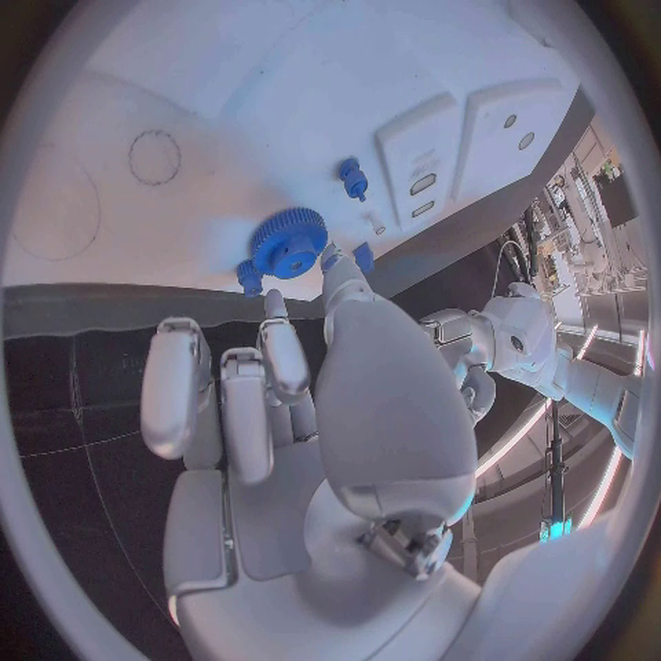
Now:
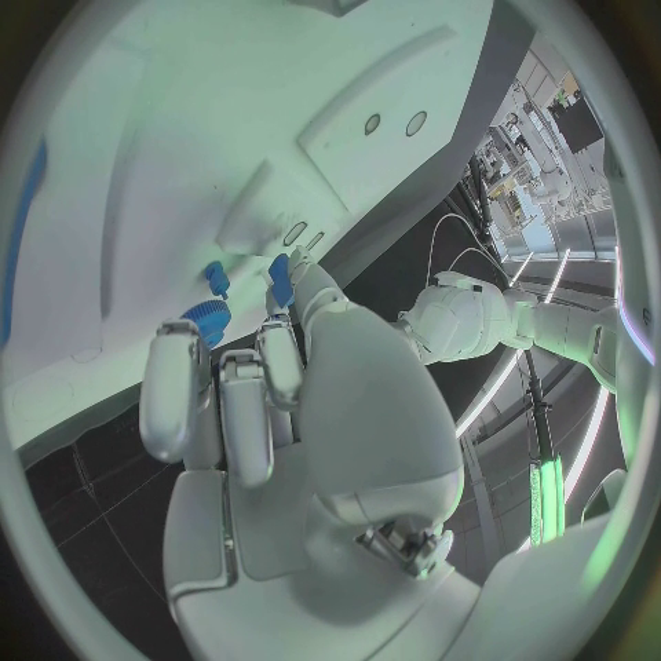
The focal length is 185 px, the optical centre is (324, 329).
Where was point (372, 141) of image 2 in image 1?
[501, 135]
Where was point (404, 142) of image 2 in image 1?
[512, 152]
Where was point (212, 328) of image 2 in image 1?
[313, 243]
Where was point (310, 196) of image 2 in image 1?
[448, 155]
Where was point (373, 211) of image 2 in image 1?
[460, 213]
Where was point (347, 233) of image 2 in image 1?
[435, 225]
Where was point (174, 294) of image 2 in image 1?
[302, 162]
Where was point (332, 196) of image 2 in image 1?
[455, 170]
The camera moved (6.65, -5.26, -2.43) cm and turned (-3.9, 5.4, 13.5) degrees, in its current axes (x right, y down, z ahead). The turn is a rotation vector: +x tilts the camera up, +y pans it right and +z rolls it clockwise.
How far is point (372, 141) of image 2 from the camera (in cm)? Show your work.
In image 1: (501, 135)
Lens distortion: too large to triangulate
Estimated depth: about 9.8 cm
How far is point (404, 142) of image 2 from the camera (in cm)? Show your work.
In image 1: (512, 152)
Lens distortion: too large to triangulate
Estimated depth: about 11.6 cm
